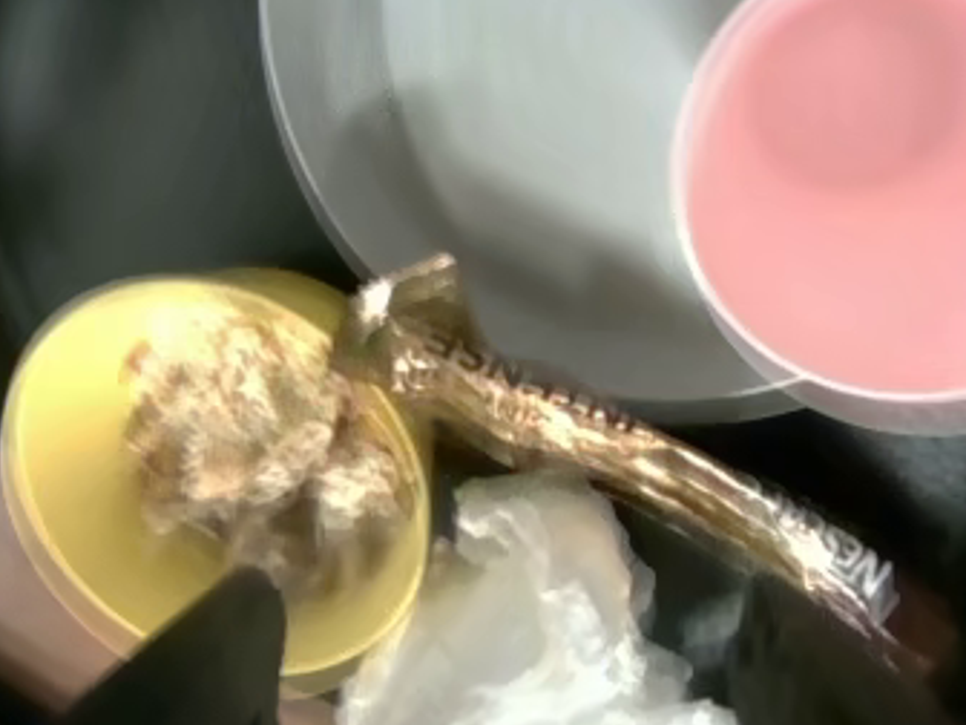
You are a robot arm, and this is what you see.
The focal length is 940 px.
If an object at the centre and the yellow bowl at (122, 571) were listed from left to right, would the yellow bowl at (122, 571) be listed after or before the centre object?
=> before
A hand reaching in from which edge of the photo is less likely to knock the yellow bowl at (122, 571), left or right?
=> right
